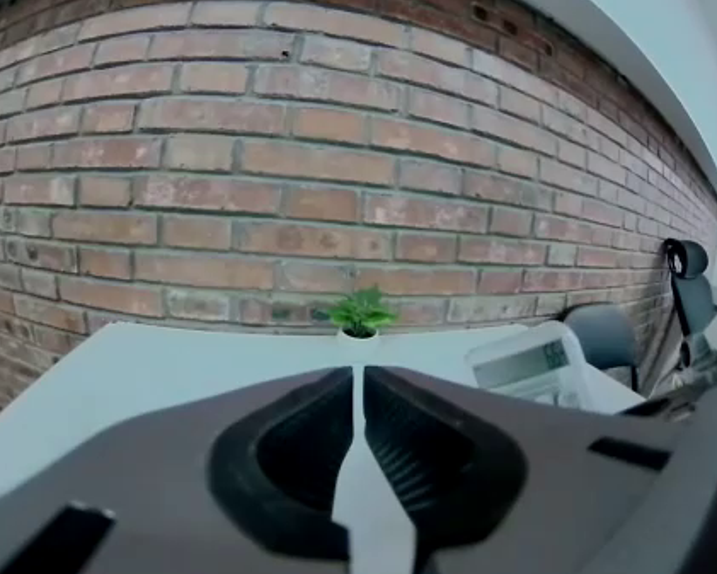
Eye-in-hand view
A string stretched from the spot at pixel column 329, row 321 to the spot at pixel column 571, row 97 would measure 70.3 centimetres.
The spot at pixel column 472, row 48 lies at roughly 31.3 centimetres from the camera.
The spot at pixel column 571, row 97 appears at a camera distance of 37.9 centimetres.
Between the spot at pixel column 378, row 181 and the spot at pixel column 329, row 321, the greater distance from the camera belongs to the spot at pixel column 329, row 321.
Relative to the camera, the spot at pixel column 315, row 358 sits at a depth of 36.6 centimetres.
Looking through the camera, the spot at pixel column 549, row 82 is about 35.9 centimetres away.
The actual distance between the spot at pixel column 378, row 181 and the spot at pixel column 472, row 48 is close to 31.3 centimetres.
